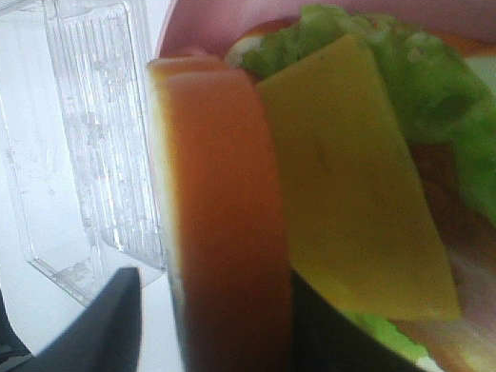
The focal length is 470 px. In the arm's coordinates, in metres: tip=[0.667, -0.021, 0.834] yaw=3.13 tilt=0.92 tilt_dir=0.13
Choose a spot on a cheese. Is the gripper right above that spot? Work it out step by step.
Cheese: pixel (366, 245)
Where the gripper would land: (323, 226)
Gap right in the image ≈ 0.015 m
Gap up in the image ≈ 0.001 m
Image right, in the arm's axes = (cos(yaw), sin(yaw)) = (cos(3.13), sin(3.13)) = (-1.000, 0.012)
Image up, in the arm's axes = (-sin(yaw), cos(yaw)) = (-0.012, -1.000)
Move = gap right · image right + gap up · image up = 0.015 · (-1.000, 0.012) + 0.001 · (-0.012, -1.000) = (-0.015, -0.001) m
Goal = tip + move = (0.667, -0.021) + (-0.015, -0.001) = (0.652, -0.022) m
Distance to move = √((-0.015)² + (-0.001)²) = 0.015 m
Lined up (within 0.02 m)? 0.015 < 0.02, so yes
